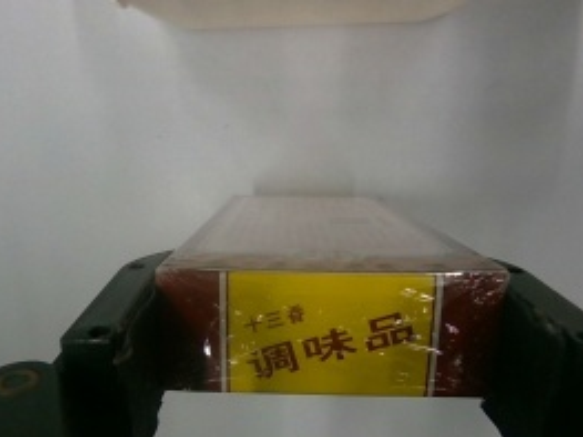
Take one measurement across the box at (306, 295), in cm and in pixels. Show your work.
Actual size: about 5.3 cm
Endpoints: (160, 292), (501, 299)
Apparent size = sqrt((501 - 160)^2 + (299 - 292)^2) = 341 px
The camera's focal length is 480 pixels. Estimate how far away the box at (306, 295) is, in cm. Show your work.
Distance = focal length * actual size / apparent size = 480 * 5.3 / 341 = 7.5 cm
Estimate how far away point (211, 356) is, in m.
0.076
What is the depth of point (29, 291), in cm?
23.6
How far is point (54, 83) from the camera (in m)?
0.209
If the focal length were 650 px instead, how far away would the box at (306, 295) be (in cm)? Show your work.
Distance = focal length * actual size / apparent size = 650 * 5.3 / 341 = 10.1 cm
